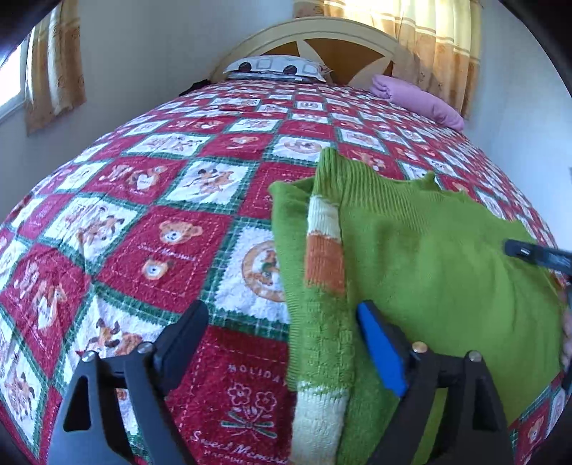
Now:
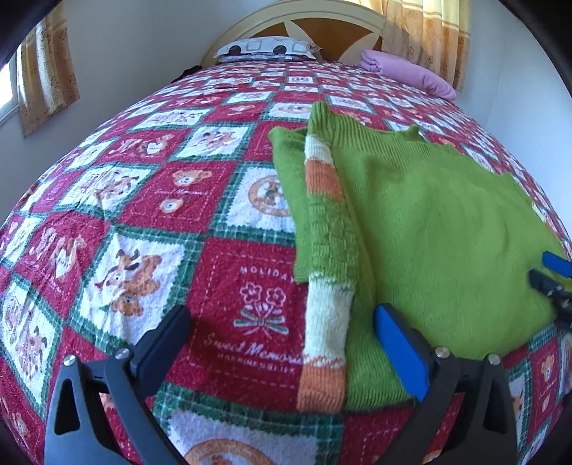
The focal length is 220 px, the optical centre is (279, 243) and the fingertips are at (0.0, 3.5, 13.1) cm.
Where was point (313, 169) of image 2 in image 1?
[313, 249]
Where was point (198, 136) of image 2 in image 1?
[193, 172]
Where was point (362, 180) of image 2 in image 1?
[371, 256]
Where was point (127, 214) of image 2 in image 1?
[107, 272]
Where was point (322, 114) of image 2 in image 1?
[331, 163]
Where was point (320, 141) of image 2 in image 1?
[326, 203]
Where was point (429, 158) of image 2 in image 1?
[444, 213]
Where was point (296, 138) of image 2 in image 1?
[300, 199]
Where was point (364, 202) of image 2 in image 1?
[370, 286]
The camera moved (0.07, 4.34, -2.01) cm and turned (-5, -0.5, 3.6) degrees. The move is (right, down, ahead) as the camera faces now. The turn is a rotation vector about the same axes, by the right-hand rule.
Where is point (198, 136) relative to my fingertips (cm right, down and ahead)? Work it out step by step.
In image 1: (193, 172)
Lens distortion: too large to triangulate
Estimated depth ≈ 24.6 cm
Right of the camera ≈ -10.4 cm
Down from the camera ≈ -13.9 cm
From the fingertips = (right, down, depth) - fingertips = (-10.4, -13.9, 24.6) - (0.0, 3.5, 13.1) = (-10.4, -17.4, 11.5) cm
Between the fingers? no
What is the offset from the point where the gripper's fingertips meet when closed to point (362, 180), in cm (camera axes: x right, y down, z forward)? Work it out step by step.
In image 1: (371, 256)
Lens distortion: too large to triangulate
Estimated depth ≈ 15.1 cm
Right of the camera ≈ 6.2 cm
Down from the camera ≈ -4.7 cm
From the fingertips = (right, down, depth) - fingertips = (6.2, -4.7, 15.1) - (0.0, 3.5, 13.1) = (6.2, -8.2, 2.0) cm
Between the fingers? no
